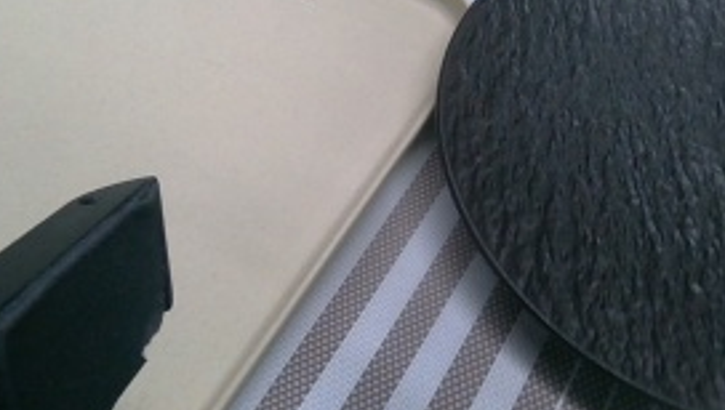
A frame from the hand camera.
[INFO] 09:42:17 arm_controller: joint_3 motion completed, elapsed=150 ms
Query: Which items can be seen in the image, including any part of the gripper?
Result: Beige tray, black textured plate, striped placemat, black gripper finger
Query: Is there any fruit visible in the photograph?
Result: No, there is none.
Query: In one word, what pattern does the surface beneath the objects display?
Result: Stripes
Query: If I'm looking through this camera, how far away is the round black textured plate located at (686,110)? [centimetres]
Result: 21.5
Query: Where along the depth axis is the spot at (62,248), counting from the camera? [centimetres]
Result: 7.2
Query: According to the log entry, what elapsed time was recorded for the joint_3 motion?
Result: The recorded elapsed time was 150 ms.
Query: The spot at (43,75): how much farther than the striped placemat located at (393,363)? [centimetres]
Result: 6.0
